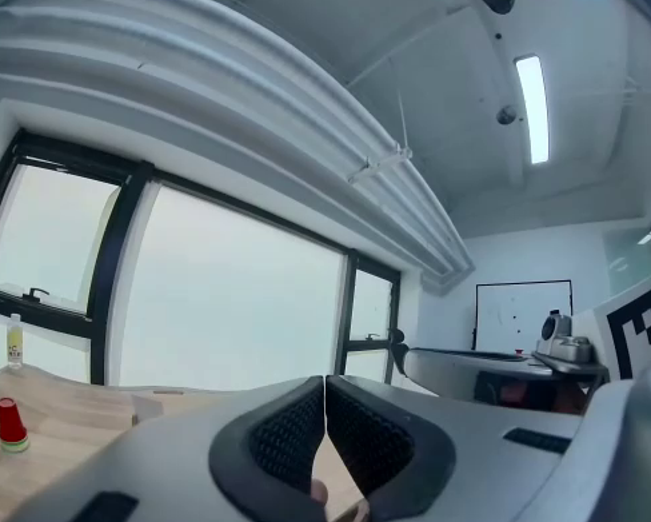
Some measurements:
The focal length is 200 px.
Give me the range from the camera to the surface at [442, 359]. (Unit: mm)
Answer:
113 millimeters
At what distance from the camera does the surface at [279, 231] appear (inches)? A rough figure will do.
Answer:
56 inches
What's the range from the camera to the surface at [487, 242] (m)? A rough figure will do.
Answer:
2.58 meters
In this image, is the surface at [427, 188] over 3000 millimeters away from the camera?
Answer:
No
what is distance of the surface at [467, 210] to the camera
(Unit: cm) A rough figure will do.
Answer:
293 centimeters
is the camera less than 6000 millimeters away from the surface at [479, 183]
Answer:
Yes
